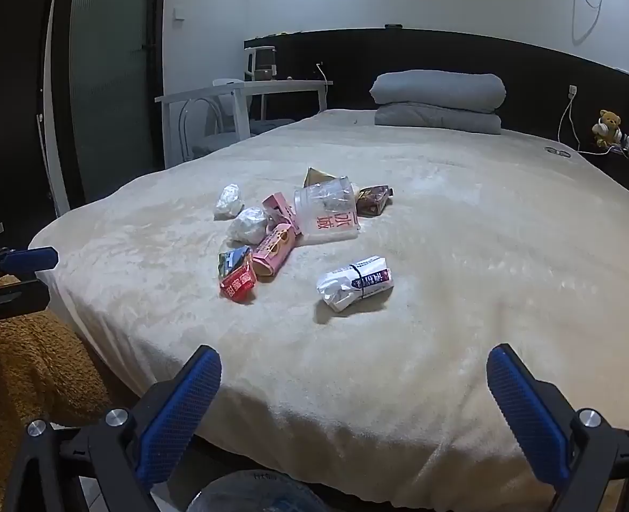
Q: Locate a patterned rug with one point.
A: patterned rug not visible
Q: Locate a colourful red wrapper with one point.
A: (236,278)
